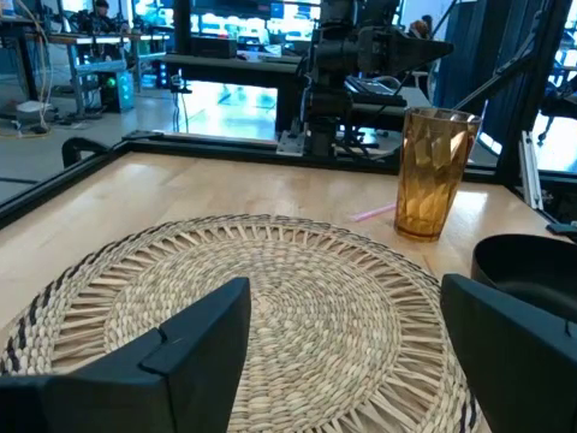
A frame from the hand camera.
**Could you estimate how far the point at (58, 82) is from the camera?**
452.4 cm.

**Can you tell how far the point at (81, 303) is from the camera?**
34.0 cm.

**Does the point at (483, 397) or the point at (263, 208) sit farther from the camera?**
The point at (263, 208).

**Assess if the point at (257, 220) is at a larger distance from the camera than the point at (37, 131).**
No.

